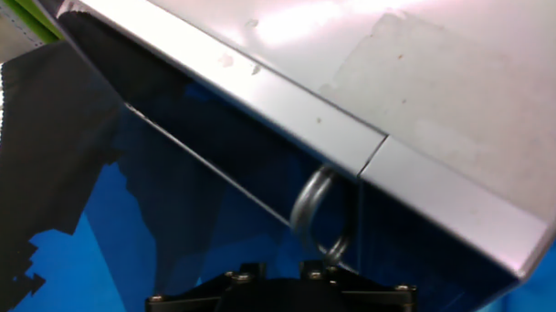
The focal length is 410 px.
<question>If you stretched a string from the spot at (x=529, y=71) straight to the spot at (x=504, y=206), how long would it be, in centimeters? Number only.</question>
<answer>7</answer>
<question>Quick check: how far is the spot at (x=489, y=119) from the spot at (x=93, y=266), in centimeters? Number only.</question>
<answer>45</answer>
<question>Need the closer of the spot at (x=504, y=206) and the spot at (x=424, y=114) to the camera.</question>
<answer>spot at (x=504, y=206)</answer>
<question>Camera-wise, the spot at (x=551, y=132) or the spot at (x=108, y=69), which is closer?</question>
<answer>spot at (x=551, y=132)</answer>
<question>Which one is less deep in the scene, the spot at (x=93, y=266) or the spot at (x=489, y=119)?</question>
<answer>spot at (x=489, y=119)</answer>
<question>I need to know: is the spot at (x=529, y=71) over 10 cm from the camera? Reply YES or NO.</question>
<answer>YES</answer>
